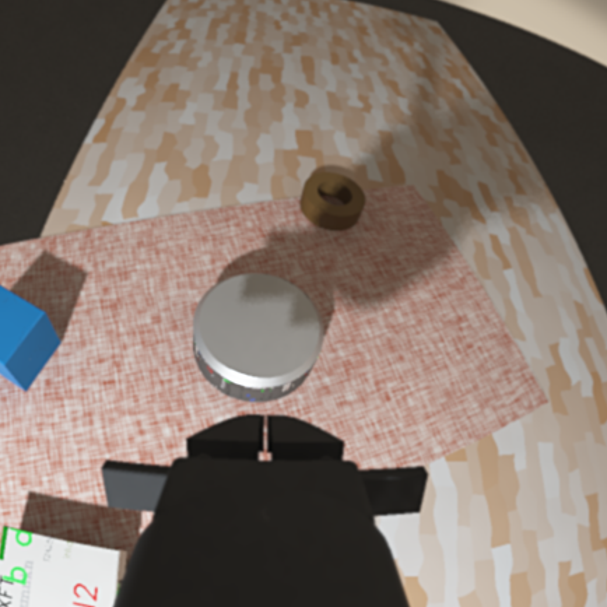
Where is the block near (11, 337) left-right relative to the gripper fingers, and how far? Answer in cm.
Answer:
The TCP must translate sideways to align with the block near (11, 337), by 15.5 centimetres to the left.
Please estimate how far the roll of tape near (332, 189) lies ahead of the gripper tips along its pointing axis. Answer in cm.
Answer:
Along the tool axis, the roll of tape near (332, 189) sits beyond the tool tip by 25.6 centimetres.
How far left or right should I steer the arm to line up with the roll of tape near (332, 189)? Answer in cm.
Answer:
With respect to the gripper tips, the lateral displacement of the roll of tape near (332, 189) is 5.9 centimetres to the right.
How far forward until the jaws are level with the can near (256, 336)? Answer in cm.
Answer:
Counting only the direction the gripper points, the can near (256, 336) is ahead of the jaw tips by 10.7 centimetres.
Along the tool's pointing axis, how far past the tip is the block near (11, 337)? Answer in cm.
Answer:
Along the gripper's pointing direction, the block near (11, 337) lies ahead of the fingertips by 7.1 centimetres.
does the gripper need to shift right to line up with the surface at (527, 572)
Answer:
yep
